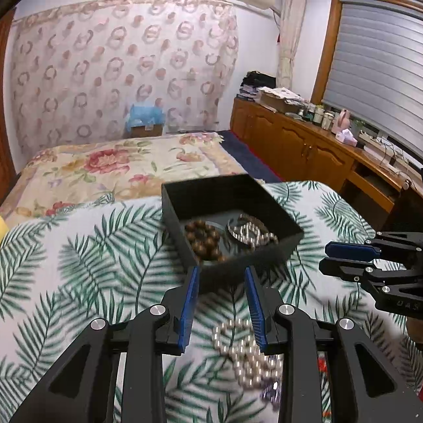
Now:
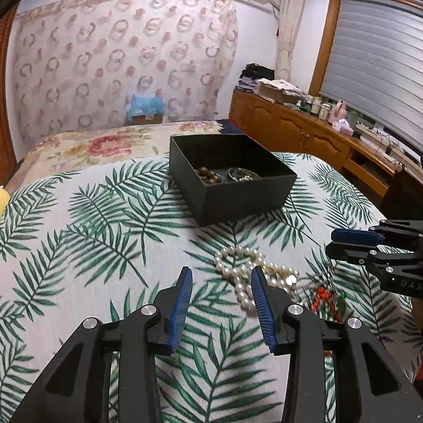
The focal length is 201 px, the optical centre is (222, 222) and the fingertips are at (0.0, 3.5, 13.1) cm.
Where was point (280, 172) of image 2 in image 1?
[285, 230]
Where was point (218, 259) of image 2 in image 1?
[216, 336]
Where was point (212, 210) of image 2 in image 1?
[209, 274]
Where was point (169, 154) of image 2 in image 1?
[162, 199]
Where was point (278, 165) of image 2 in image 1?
[283, 216]
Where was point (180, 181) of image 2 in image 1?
[174, 237]
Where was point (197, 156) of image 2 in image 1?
[191, 205]
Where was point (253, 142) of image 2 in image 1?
[254, 182]
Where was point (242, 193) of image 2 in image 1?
[242, 262]
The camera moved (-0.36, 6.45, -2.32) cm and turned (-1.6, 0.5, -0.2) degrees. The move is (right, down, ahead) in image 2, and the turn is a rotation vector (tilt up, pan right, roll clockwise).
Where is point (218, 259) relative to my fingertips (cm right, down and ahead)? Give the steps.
Match in image 1: (216, 336)
Lens distortion: too large to triangulate
Estimated depth ~ 18.7 cm
Right of the camera = (x - centre x) * depth / focal length = (218 - 222) * 18.7 / 201 = -0.4 cm
Down from the camera = (y - centre y) * depth / focal length = (259 - 222) * 18.7 / 201 = 3.4 cm
From the fingertips = (right, down, depth) - fingertips = (-0.4, 3.4, 18.7) - (0.0, 3.5, 13.1) = (-0.4, -0.1, 5.6) cm
If I closed now, would that point be between the fingertips? no
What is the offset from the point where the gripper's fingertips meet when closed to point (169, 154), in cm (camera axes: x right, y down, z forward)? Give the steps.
Match in image 1: (162, 199)
Lens distortion: too large to triangulate
Estimated depth ~ 26.6 cm
Right of the camera ~ -7.5 cm
Down from the camera ~ -9.5 cm
From the fingertips = (right, down, depth) - fingertips = (-7.5, -9.5, 26.6) - (0.0, 3.5, 13.1) = (-7.5, -13.0, 13.5) cm
If I closed now, would that point be between the fingertips? no
